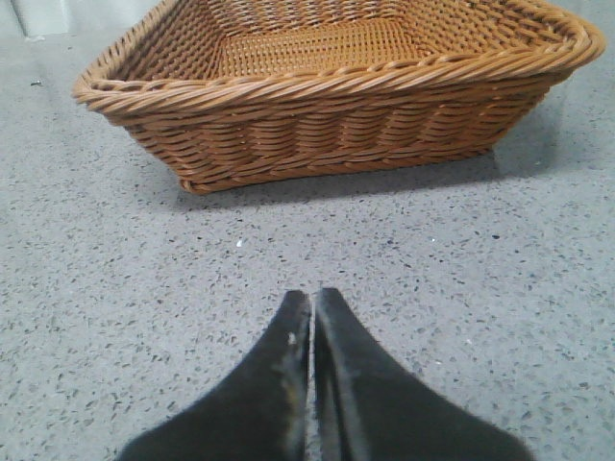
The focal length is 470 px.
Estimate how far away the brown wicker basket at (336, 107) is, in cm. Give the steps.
Actual span ≈ 21.2 cm
Edges: (73, 97), (544, 97)
Span in the image = 544 - 73 = 471 px
Distance from the camera = focal length * actual span / span in the image = 470 * 21.2 / 471 = 21.2 cm
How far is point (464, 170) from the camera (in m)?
0.25
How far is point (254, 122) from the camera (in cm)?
21.4
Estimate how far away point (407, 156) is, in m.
0.25
